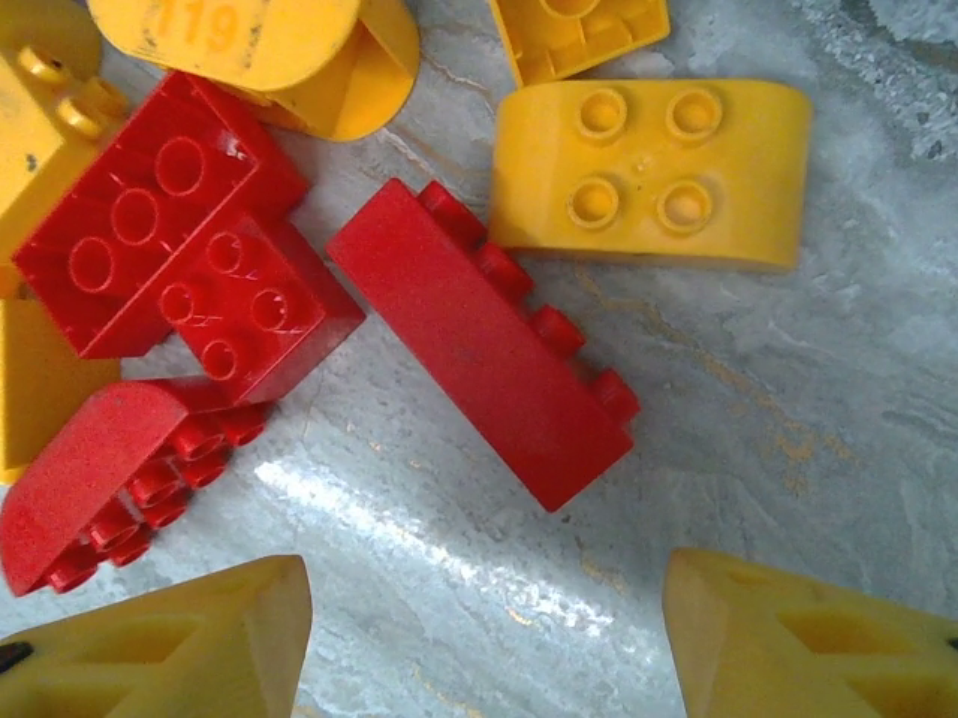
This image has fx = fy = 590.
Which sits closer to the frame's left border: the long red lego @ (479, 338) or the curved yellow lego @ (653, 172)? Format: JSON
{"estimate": "the long red lego"}
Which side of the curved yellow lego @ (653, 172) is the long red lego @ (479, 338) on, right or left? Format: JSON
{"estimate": "left"}
